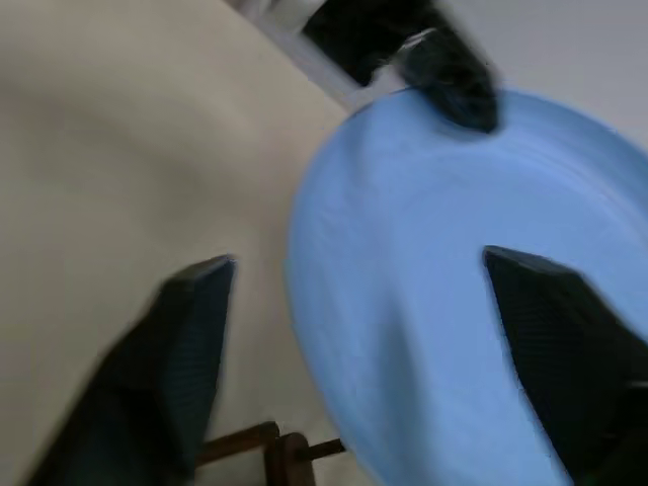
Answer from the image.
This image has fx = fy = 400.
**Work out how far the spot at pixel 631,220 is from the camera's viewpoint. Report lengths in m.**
Somewhere near 0.179 m.

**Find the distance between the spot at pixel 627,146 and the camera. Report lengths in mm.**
It's 182 mm away.

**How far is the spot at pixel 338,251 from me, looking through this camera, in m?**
Estimated at 0.142 m.

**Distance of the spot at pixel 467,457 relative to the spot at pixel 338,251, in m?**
The distance is about 0.074 m.

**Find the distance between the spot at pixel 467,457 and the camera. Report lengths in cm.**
About 11.3 cm.

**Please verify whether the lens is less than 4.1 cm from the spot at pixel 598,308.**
no

